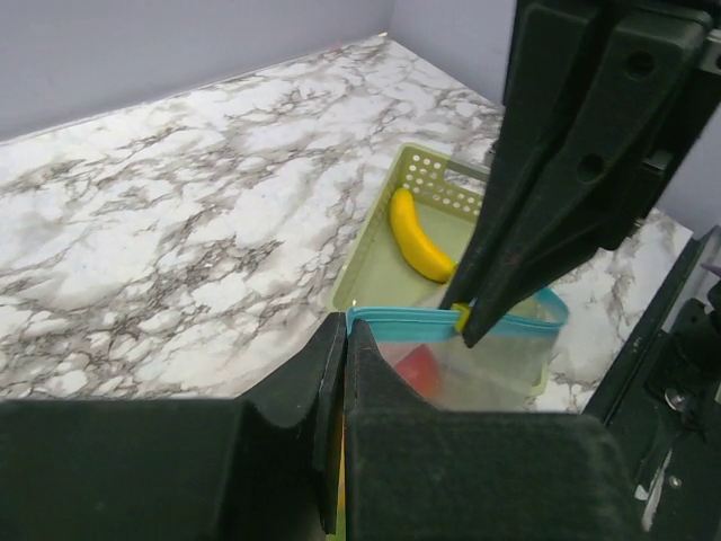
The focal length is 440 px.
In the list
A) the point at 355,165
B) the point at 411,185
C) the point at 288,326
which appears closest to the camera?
the point at 288,326

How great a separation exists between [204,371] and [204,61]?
0.52 meters

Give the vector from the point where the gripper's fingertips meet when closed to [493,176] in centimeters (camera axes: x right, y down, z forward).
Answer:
(5.7, -5.8, 2.3)

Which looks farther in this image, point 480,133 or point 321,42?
point 321,42

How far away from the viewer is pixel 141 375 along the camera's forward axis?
0.41 m

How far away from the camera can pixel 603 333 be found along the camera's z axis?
1.803 feet

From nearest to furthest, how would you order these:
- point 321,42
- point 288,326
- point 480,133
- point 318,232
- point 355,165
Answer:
point 288,326 < point 318,232 < point 355,165 < point 480,133 < point 321,42

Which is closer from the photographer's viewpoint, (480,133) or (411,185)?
(411,185)

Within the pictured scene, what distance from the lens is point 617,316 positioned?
1.878 feet

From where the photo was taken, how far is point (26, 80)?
1.746 ft

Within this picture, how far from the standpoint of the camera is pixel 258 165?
0.61 metres

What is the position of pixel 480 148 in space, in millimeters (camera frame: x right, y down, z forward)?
(198, -217, 747)

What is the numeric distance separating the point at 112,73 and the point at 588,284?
0.71 metres

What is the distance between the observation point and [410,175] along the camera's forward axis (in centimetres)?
59.5

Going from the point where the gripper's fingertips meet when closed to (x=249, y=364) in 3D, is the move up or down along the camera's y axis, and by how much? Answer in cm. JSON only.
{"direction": "down", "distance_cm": 6.8}

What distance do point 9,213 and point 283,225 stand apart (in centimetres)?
30.1

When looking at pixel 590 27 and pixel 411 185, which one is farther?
pixel 411 185

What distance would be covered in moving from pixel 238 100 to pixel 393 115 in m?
0.26

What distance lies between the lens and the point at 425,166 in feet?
1.90

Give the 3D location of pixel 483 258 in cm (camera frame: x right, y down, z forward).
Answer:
(4.8, -0.7, 17.7)

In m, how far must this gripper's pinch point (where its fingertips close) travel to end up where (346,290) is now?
0.31

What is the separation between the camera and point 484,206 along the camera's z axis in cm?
17.5

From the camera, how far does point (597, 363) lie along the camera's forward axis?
1.699 ft

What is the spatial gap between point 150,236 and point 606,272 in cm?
60.0

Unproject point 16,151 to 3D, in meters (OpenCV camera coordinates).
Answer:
(-0.431, -0.154, 0.541)

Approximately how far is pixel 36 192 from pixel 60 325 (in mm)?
193

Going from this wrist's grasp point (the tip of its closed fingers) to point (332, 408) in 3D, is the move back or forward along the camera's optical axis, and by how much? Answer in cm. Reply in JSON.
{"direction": "back", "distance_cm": 7.0}
